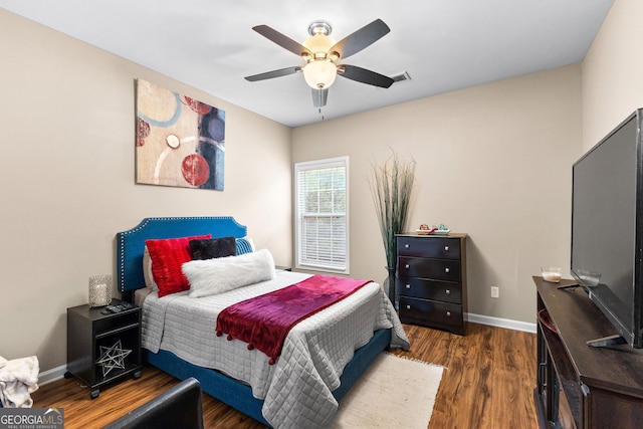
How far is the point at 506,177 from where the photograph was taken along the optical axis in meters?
3.11

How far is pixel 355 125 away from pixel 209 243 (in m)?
2.54

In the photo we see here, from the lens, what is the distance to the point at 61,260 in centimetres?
224

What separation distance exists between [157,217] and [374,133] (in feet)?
9.25

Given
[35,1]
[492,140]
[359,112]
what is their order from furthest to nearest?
[359,112]
[492,140]
[35,1]

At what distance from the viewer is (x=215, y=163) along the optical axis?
11.2ft

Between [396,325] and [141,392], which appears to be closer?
[141,392]

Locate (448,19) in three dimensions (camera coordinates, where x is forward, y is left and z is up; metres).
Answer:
(2.12, -0.93, 1.42)

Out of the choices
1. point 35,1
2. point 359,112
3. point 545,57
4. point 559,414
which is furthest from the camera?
point 359,112

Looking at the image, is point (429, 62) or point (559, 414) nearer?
point (559, 414)

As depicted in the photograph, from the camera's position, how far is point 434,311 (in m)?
3.11

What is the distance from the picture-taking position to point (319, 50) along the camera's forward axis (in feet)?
6.37

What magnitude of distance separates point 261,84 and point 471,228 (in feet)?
9.32

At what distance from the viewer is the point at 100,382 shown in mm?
2051

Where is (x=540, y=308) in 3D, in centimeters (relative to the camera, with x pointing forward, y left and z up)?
(183, -138, -60)

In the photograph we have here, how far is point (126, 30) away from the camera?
2219mm

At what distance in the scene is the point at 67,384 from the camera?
2.16 meters

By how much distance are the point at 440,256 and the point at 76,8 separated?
363cm

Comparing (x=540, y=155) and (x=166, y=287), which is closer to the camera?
(x=166, y=287)

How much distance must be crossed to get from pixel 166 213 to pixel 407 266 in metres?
2.64

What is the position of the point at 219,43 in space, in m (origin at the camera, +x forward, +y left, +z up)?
(2.39, 0.84, 1.41)

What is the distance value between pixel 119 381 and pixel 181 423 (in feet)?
5.50

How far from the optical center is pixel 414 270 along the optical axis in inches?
127
